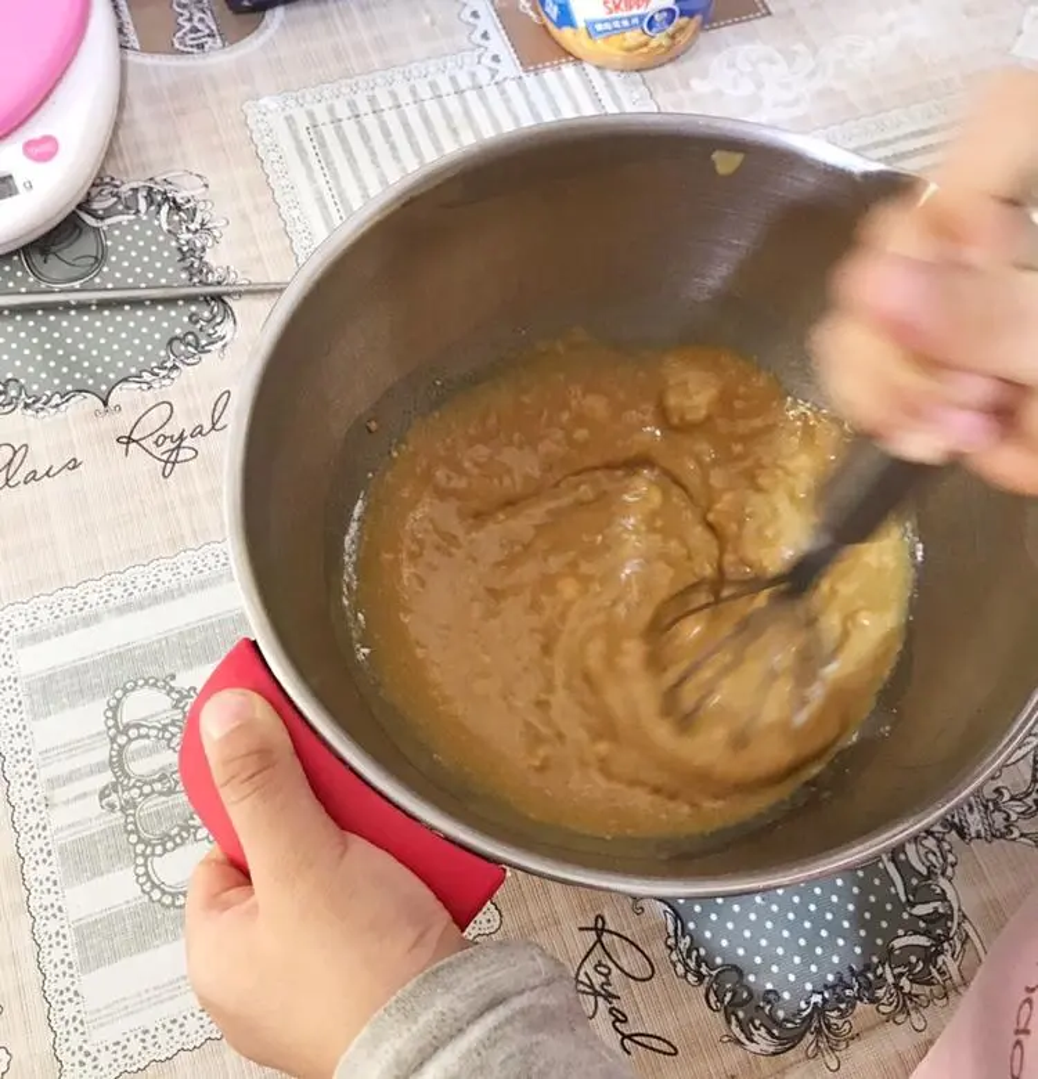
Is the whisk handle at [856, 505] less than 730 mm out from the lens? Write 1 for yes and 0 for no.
1
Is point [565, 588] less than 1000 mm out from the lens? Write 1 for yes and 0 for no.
1
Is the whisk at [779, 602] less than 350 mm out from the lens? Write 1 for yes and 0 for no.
0
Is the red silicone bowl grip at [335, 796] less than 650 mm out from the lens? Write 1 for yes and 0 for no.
1
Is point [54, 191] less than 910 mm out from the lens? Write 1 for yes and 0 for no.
1
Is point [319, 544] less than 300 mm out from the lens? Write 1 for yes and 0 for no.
0
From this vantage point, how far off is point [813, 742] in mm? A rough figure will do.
around 587 mm
